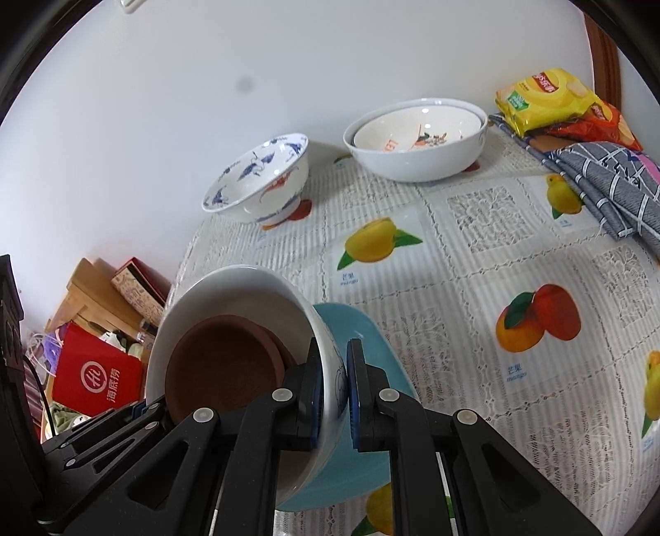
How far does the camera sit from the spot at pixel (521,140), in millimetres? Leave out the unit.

264

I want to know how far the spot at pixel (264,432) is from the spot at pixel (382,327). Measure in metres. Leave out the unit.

0.157

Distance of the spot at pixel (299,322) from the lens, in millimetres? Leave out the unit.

122

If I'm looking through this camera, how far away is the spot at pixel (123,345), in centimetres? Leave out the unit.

73.8

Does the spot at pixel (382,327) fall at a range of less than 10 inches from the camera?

yes

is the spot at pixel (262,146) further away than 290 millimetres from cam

yes

